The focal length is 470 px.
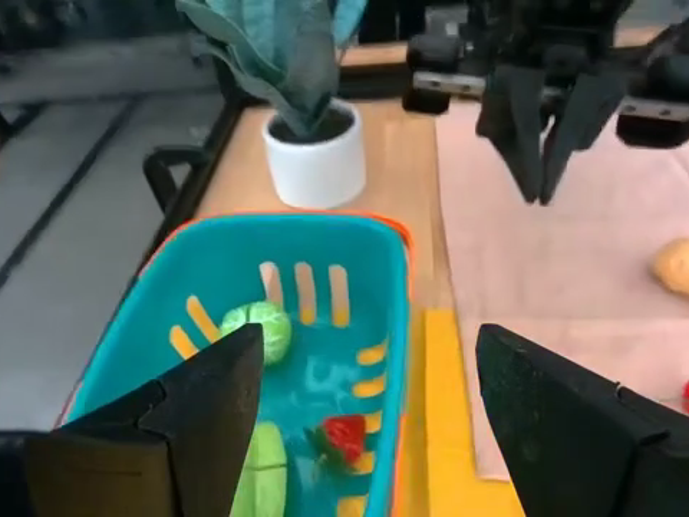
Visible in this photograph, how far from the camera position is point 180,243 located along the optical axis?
306 millimetres

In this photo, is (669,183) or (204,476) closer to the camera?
(204,476)

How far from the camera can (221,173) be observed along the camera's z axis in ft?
1.72

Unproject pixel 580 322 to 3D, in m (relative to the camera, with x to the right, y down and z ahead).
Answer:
(0.173, 0.047, 0.344)

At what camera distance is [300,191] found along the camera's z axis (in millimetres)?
452

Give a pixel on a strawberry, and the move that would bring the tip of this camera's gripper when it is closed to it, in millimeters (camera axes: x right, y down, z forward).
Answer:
[340,434], offset (-9, 88, 175)

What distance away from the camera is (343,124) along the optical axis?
45.4 centimetres

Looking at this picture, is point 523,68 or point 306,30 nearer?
point 523,68

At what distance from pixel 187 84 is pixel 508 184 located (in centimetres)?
263.8

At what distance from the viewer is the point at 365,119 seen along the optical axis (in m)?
0.58

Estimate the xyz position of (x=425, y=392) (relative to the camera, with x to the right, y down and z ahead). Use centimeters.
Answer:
(5.5, 9.1, 31.5)

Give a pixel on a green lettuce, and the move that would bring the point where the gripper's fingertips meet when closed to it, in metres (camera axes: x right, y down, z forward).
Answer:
[274,329], offset (-0.055, 0.029, 0.211)

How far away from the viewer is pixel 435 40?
297mm

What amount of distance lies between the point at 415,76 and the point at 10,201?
2.31 metres

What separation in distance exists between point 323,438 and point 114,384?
12.7cm

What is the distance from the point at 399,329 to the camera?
0.23m

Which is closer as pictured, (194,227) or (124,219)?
(194,227)

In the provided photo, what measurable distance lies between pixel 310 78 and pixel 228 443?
34.0cm

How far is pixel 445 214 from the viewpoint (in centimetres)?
44.0
